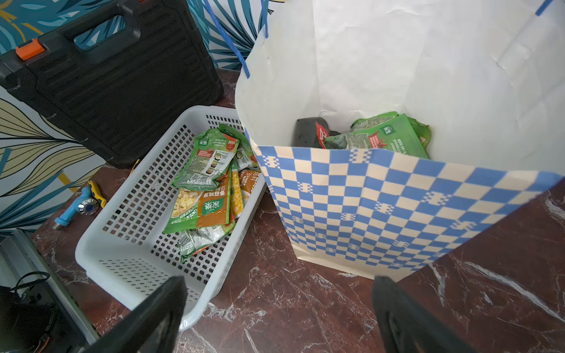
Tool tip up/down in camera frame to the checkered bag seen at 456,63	up
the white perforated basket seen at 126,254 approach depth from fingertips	216 millimeters
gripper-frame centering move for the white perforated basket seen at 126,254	left 298 millimeters; down 217 millimeters
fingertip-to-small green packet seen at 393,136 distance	336 millimeters
